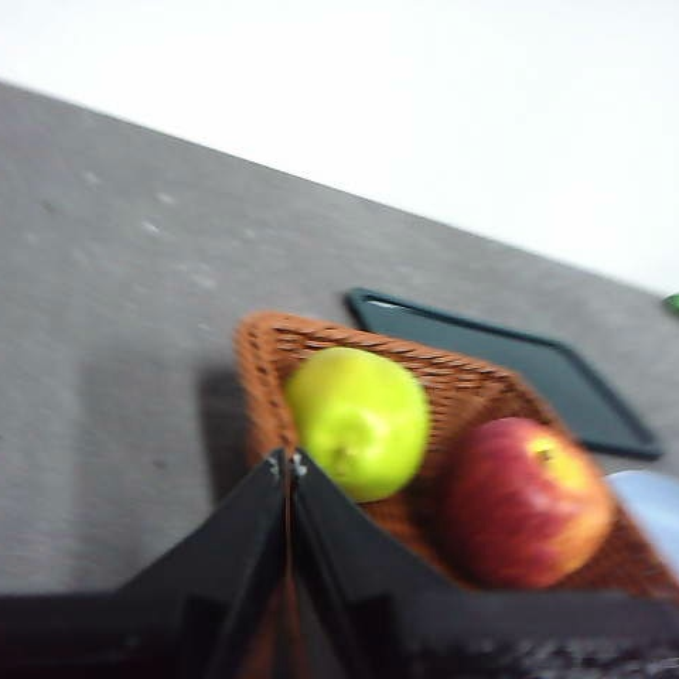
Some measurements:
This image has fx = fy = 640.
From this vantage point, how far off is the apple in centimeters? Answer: approx. 26.8 cm
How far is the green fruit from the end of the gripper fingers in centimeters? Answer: approx. 13.3 cm
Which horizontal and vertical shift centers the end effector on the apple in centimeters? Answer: 9.8 cm to the right, 8.4 cm down
